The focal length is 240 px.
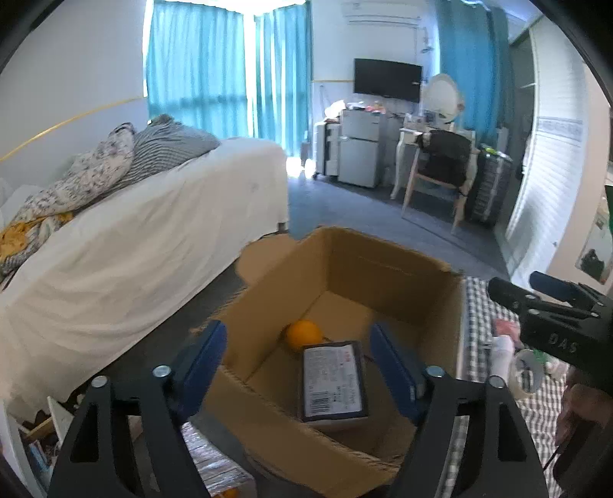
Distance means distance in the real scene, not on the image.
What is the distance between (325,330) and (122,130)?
130.2 cm

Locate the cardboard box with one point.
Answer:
[383,268]

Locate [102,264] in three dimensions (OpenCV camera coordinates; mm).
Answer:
(-632, 6, 573)

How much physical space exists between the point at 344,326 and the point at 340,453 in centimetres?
27.1

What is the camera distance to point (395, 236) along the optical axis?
155.4 cm

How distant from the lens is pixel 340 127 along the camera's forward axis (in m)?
2.06

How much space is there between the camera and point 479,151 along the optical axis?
4.608 feet

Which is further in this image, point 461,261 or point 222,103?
point 222,103

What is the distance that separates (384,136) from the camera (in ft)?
6.81

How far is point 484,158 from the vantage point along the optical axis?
56.66 inches

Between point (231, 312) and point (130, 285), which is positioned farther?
point (130, 285)

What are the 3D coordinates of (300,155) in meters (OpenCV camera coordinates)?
(0.044, -1.366, 2.806)

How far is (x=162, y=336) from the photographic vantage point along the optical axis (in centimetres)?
85.7

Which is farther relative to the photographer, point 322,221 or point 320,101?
point 320,101

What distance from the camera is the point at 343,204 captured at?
1971 millimetres

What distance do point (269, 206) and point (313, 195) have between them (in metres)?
0.93

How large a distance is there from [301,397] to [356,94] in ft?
9.05

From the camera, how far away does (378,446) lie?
22.4 centimetres
